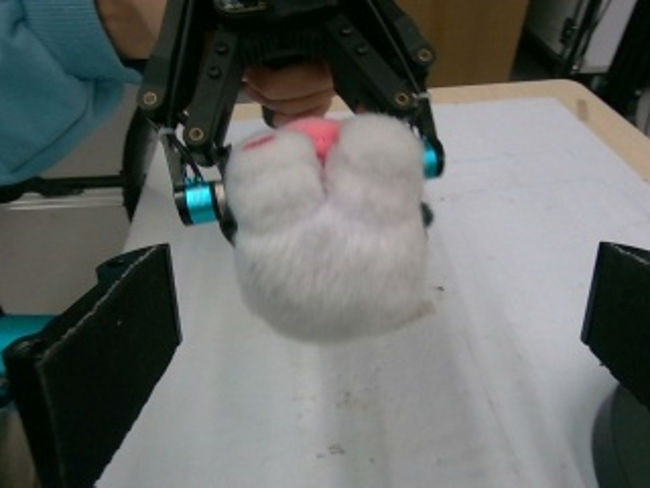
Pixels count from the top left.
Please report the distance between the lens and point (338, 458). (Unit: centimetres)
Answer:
~25.3 centimetres
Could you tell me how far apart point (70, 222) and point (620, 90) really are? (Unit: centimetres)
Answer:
~166.1 centimetres
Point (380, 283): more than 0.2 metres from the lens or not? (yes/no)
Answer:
no
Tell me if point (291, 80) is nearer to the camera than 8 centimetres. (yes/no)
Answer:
no
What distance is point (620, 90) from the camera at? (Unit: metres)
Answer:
~1.202 metres
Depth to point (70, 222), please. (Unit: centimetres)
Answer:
~137.7 centimetres
